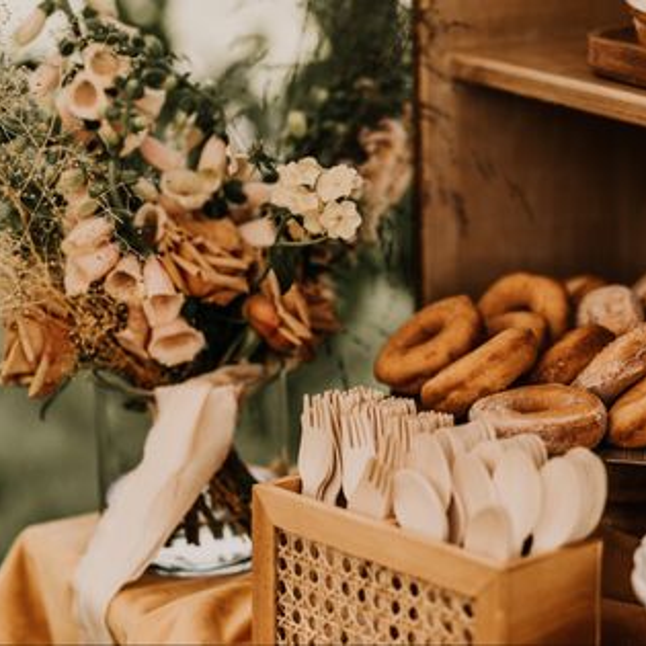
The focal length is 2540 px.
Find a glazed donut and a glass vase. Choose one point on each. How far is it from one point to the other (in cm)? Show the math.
Glazed donut: pixel (546, 415), depth ≈ 198.8 cm
Glass vase: pixel (222, 495), depth ≈ 218.5 cm
Offset in the image plane ≈ 28.4 cm
Depth offset = 218.5 - 198.8 = 19.7 cm
Total distance = √(offset in the image plane² + depth offset²) = √(28.4² + 19.7²) = 34.6 cm
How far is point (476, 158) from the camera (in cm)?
236.9
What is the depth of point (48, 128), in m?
2.079
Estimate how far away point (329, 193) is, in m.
2.009
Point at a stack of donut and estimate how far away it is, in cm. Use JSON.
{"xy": [618, 361], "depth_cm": 204.9}
